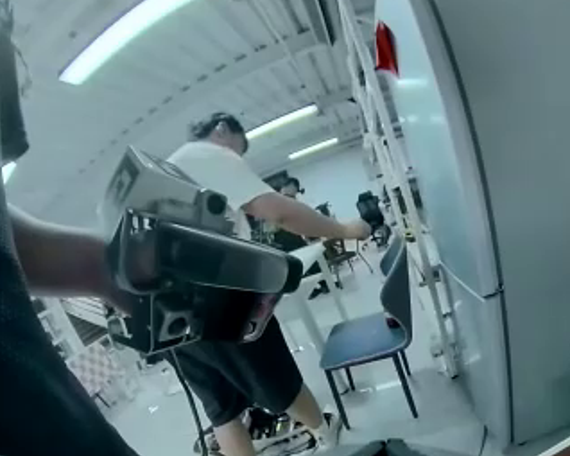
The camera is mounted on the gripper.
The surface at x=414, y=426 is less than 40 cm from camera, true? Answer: no
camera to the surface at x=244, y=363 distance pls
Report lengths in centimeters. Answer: Depth: 83.6 cm.
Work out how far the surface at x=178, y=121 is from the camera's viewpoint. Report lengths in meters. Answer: About 3.626 m from the camera.
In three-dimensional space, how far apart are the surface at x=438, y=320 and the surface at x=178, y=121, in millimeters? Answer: I get 3728 mm.
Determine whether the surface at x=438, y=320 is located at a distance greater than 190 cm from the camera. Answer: no
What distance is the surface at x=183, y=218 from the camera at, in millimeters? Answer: Its depth is about 251 mm.
